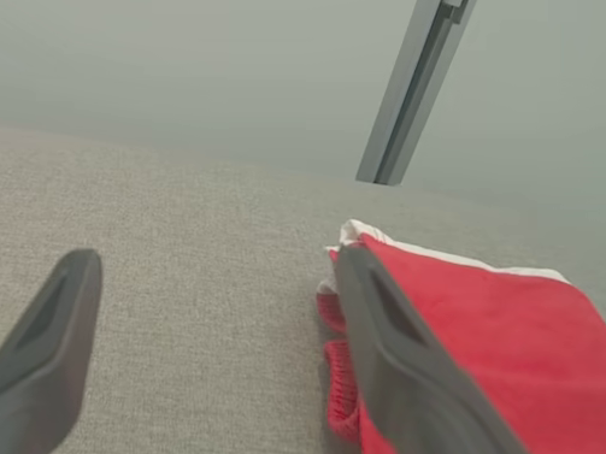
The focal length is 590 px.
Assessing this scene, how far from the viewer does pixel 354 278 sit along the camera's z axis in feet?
0.327

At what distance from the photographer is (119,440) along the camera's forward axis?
0.224 metres

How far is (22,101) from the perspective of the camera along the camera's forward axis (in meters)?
0.671

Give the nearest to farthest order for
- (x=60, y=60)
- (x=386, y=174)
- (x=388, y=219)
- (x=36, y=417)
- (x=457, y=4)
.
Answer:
1. (x=36, y=417)
2. (x=388, y=219)
3. (x=60, y=60)
4. (x=457, y=4)
5. (x=386, y=174)

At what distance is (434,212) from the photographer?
48.8 cm

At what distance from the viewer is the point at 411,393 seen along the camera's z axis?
7.9 centimetres

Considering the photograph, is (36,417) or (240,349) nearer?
(36,417)

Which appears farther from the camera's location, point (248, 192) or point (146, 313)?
point (248, 192)

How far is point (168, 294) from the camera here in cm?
30.1

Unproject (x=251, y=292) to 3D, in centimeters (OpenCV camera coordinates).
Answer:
(-2.8, 3.5, 32.1)

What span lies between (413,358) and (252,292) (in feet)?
0.799

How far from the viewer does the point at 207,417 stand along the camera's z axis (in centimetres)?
24.3

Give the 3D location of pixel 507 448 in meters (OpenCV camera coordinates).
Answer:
(0.022, 0.024, 0.071)

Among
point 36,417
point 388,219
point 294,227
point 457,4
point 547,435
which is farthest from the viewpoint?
point 457,4

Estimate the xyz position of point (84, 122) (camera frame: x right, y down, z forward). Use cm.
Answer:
(-26.5, -12.6, 70.0)

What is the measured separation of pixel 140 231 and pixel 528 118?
25.51 inches

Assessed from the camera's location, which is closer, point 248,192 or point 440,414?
point 440,414

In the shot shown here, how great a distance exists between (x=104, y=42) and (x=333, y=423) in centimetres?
56.0

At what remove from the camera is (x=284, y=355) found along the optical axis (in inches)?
11.25

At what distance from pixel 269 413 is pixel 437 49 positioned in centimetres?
62.1

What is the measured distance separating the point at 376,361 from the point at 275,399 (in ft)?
0.613

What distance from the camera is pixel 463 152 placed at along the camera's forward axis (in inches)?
33.50

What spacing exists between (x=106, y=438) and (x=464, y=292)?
173 millimetres
